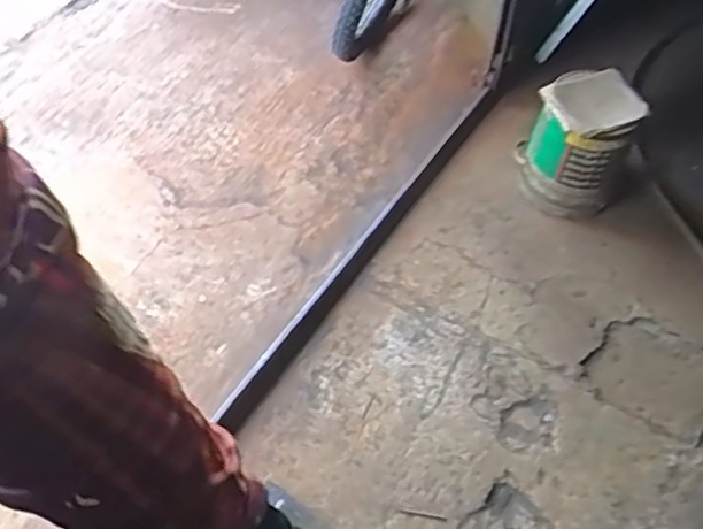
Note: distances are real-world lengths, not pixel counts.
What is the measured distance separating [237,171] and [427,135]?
0.42 m

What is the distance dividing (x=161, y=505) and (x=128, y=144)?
5.055 ft

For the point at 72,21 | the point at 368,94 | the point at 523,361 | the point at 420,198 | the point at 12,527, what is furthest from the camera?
the point at 72,21

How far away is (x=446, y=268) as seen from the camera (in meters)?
1.37

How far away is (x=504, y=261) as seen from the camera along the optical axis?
137.2cm

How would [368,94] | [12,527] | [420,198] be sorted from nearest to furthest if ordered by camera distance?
[12,527] < [420,198] < [368,94]

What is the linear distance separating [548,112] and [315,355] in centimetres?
59.6

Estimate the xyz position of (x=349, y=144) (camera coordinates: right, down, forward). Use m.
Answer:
(-0.004, -0.262, 1.607)

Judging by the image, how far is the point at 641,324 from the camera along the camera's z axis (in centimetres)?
129.6

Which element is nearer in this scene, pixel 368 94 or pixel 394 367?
pixel 394 367

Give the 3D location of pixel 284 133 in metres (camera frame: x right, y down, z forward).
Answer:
(-0.150, -0.291, 1.647)

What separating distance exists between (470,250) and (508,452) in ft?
1.29

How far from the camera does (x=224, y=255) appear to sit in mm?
1429

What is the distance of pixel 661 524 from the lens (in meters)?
1.11

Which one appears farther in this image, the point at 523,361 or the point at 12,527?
the point at 523,361

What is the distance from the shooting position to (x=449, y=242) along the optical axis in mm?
1397

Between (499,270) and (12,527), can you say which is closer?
(12,527)

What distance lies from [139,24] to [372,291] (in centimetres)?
125.7

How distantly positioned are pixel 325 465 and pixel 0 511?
1.683 feet

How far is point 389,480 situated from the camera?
115.3cm

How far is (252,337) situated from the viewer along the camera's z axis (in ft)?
4.29

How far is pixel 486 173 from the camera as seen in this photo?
1.48 meters

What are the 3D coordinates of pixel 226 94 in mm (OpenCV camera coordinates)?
(-298, -405, 1760)
